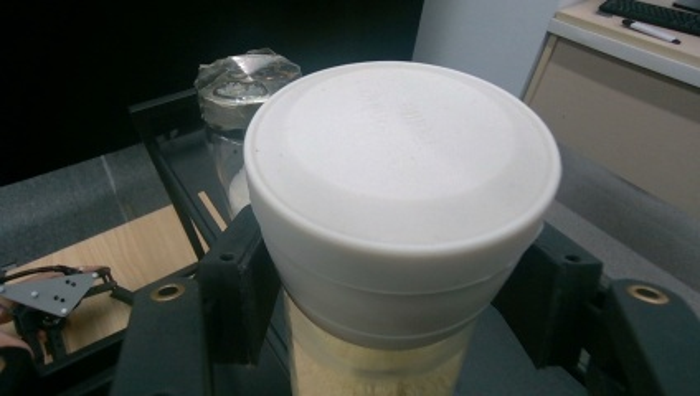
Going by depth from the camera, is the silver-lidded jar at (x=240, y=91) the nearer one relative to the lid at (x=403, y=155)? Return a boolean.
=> False
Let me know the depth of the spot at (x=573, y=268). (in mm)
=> 72 millimeters
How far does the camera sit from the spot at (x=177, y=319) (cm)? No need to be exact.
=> 6 centimeters
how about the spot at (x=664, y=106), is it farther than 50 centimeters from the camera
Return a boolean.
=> True
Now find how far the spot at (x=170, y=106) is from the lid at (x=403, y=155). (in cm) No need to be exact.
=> 29 centimeters
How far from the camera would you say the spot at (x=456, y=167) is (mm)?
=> 64 millimeters
